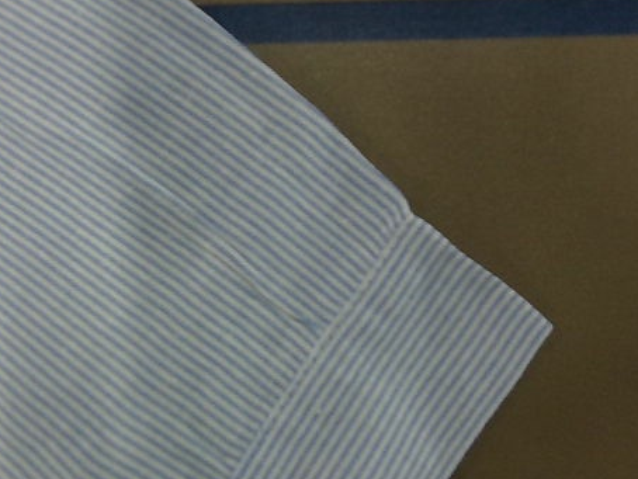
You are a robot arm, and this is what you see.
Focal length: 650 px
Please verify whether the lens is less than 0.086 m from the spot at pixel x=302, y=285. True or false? False
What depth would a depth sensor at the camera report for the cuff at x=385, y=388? 0.158 m
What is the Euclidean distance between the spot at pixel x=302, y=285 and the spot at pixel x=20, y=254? 0.071 m
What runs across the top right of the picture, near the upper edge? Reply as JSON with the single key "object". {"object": "dark blue band"}
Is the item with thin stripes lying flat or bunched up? lying flat
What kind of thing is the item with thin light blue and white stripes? a piece of clothing, likely a shirt
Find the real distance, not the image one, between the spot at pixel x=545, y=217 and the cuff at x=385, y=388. 0.057 m
